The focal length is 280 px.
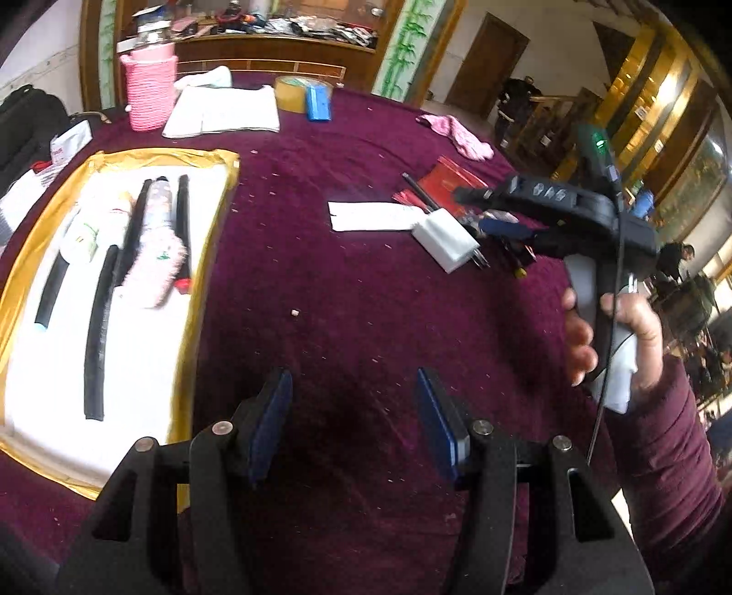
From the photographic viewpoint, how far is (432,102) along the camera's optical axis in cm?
351.4

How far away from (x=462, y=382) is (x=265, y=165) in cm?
30.9

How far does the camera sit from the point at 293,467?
0.147 m

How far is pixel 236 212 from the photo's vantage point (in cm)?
24.4

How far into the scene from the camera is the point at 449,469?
0.220ft

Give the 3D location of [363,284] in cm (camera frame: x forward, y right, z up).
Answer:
(23.8, 0.9, 1.3)

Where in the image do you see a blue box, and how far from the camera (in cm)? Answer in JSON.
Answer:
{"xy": [319, 103], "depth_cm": 38.4}

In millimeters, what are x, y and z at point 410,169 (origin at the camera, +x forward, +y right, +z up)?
(383, 86, 196)

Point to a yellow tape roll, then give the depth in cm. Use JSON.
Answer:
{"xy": [293, 94], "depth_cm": 38.5}

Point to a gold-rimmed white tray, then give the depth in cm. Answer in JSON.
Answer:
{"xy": [211, 229], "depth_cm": 17.4}

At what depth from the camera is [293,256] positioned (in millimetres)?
234

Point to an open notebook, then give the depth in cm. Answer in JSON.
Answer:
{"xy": [224, 112], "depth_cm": 33.9}

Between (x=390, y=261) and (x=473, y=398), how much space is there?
0.470 feet

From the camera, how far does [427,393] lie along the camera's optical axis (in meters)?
0.099

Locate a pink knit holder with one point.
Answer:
(149, 92)

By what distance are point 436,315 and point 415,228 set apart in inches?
3.75

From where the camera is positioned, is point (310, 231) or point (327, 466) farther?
point (310, 231)

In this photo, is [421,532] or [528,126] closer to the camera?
[421,532]

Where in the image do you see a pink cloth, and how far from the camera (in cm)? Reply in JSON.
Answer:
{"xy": [458, 135], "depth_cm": 50.2}

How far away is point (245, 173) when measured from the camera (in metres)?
0.280

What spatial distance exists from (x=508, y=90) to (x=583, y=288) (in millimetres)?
3295

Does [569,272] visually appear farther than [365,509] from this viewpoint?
Yes

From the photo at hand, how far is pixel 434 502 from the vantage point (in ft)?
0.500
